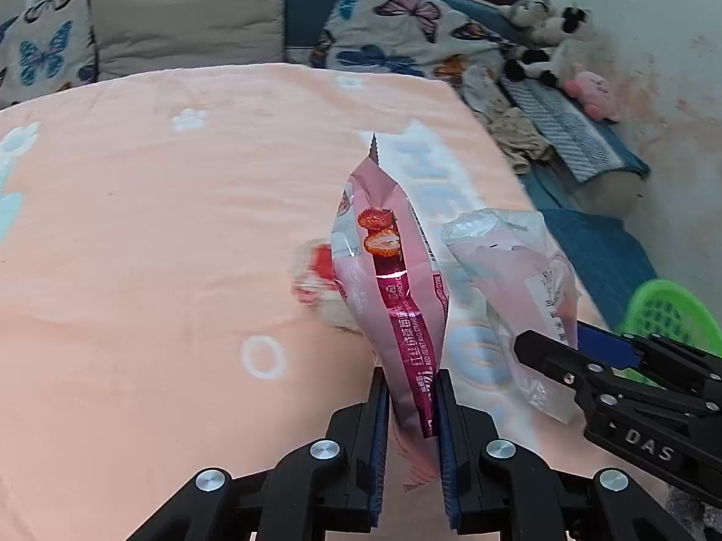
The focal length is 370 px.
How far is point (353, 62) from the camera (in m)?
0.933
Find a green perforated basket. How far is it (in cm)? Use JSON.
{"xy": [661, 307], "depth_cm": 38.4}
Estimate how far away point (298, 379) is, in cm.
20.3
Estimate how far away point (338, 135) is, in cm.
35.0
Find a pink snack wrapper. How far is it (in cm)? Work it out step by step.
Pixel: (389, 280)
Edge pixels: (360, 326), (446, 293)
Apparent size = sqrt((446 - 360)**2 + (326 - 293)**2) = 92 px
Actual size ~ 3.0 cm
Distance from the camera = focal length * actual size / apparent size = 370 * 3.0 / 92 = 12.1 cm
